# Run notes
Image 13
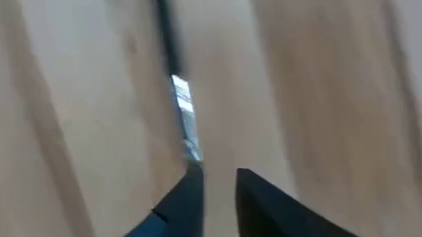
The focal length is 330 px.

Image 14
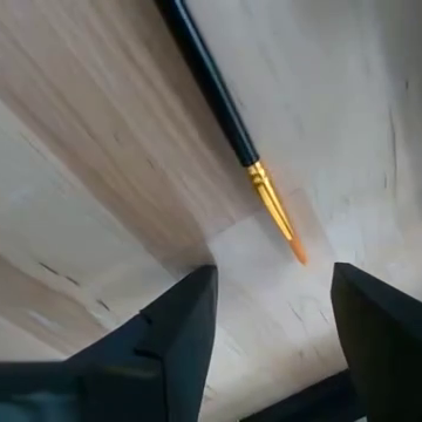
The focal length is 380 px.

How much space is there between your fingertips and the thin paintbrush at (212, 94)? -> Around 57 mm, I'd say.
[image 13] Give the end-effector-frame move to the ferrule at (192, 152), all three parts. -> Move the gripper 10 mm left, 1 mm up and 18 mm forward.
